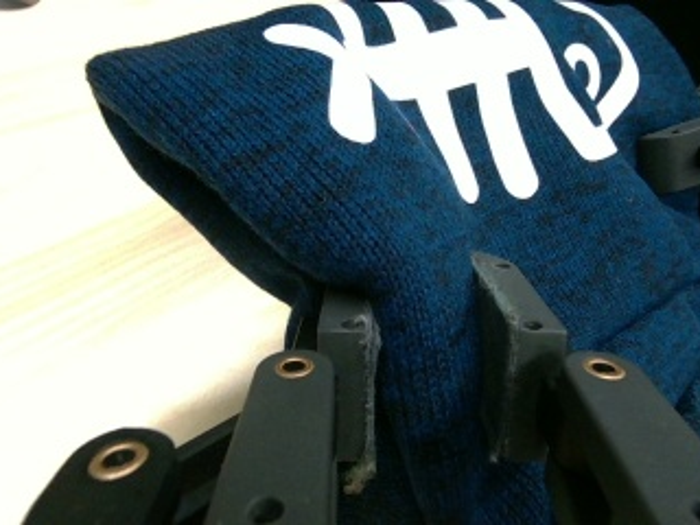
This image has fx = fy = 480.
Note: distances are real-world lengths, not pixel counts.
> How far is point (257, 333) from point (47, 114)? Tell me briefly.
Just about 6.2 in.
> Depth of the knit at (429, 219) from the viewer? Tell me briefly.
About 3.5 in from the camera.
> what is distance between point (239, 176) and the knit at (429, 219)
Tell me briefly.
Somewhere around 1.4 in.
